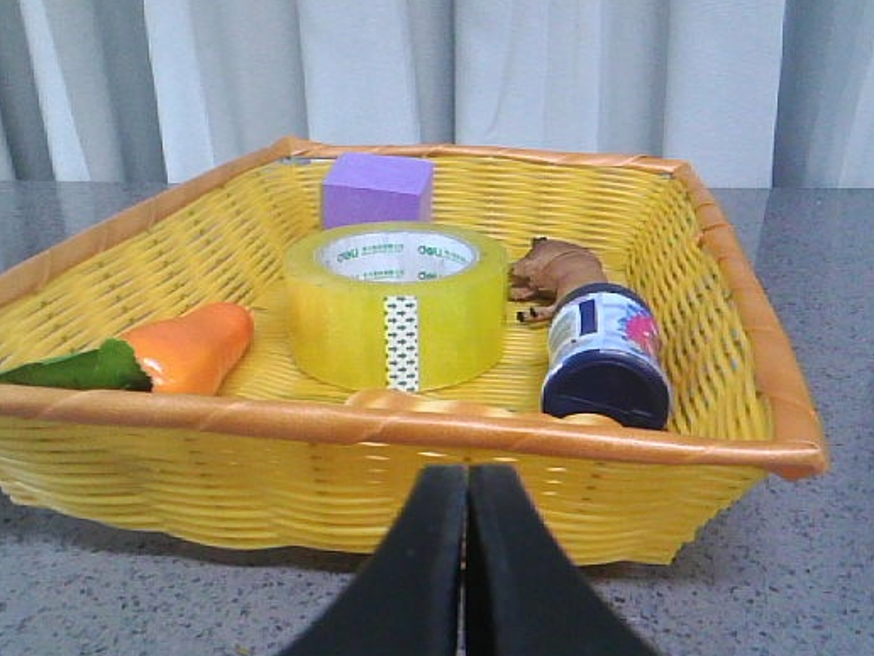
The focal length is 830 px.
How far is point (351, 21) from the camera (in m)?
0.70
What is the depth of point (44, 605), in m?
0.26
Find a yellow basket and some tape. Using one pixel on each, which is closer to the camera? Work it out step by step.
Yellow basket: at (285, 460), depth: about 23.3 cm
Tape: at (397, 300), depth: about 35.0 cm
Comparison: 23.3 < 35.0
Answer: yellow basket
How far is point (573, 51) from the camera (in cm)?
69.4
